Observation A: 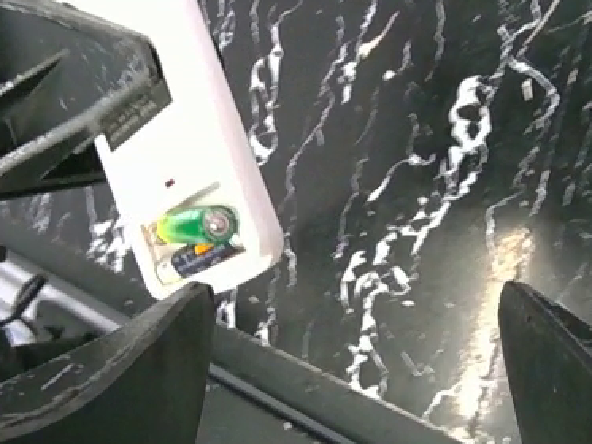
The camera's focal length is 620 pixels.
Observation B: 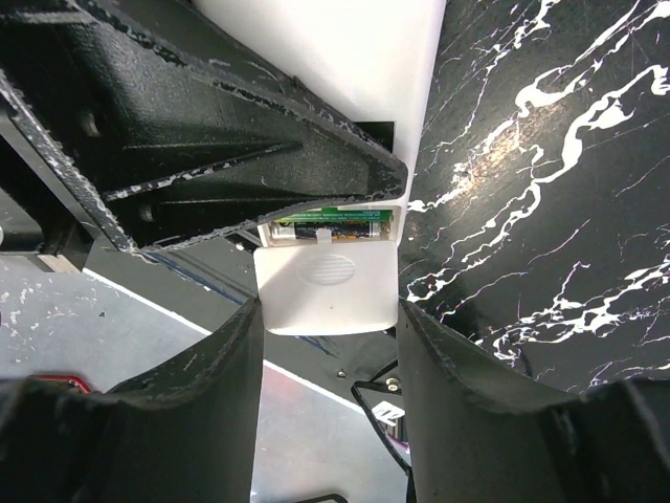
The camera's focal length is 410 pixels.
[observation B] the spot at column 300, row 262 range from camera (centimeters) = 14.2
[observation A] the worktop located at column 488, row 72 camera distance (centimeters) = 34.3
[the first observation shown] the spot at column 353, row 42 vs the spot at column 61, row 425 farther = spot at column 353, row 42
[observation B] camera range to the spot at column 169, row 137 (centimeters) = 10.0
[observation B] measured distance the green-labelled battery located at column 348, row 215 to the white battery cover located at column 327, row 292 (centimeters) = 2.8
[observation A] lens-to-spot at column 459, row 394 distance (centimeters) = 34.5
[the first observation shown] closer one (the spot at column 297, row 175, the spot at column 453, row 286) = spot at column 453, row 286
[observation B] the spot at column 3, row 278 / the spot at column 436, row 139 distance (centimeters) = 43.2
